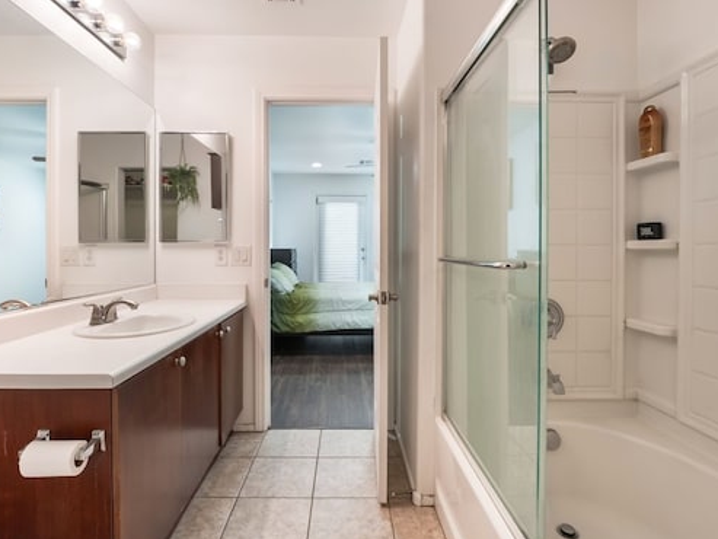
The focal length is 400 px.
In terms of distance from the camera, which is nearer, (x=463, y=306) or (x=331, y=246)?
(x=463, y=306)

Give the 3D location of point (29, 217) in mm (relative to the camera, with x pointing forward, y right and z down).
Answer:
(1425, -1198, -189)

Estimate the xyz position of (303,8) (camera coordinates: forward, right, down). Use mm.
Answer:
(2066, -293, -1382)

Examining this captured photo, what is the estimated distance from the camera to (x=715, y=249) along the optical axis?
1416 millimetres

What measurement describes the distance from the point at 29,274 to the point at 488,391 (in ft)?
5.52

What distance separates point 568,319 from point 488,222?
827mm

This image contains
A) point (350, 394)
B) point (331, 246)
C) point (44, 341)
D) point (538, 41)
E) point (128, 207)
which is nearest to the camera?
point (538, 41)

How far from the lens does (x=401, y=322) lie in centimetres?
227

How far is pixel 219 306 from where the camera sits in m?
2.16

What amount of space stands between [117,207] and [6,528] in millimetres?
1458

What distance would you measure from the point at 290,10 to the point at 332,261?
16.2ft

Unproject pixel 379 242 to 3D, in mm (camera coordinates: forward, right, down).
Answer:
(1732, 89, -119)

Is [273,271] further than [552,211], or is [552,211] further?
[273,271]

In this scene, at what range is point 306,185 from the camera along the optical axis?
22.3 feet

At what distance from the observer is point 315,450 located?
221cm

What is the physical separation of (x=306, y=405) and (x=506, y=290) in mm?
2032

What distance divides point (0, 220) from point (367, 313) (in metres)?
3.15

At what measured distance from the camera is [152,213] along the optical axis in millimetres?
2307

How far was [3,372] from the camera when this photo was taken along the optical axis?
1005 millimetres

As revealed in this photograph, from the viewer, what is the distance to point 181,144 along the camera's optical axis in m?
2.33

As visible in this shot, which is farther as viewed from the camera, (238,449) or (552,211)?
(238,449)

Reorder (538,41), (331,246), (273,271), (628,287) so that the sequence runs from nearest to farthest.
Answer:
(538,41), (628,287), (273,271), (331,246)

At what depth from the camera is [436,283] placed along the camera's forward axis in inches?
68.4
